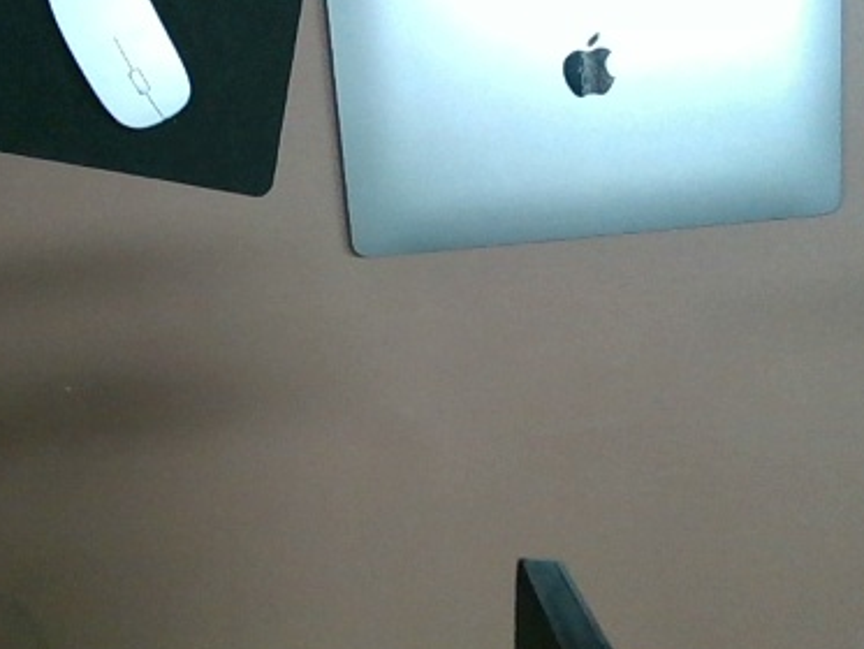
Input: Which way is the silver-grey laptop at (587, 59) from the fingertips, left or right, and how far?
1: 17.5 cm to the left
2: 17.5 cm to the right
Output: 2
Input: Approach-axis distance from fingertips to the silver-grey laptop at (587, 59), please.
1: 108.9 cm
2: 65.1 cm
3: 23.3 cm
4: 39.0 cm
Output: 4
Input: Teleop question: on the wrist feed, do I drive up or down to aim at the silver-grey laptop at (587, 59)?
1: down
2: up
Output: 2
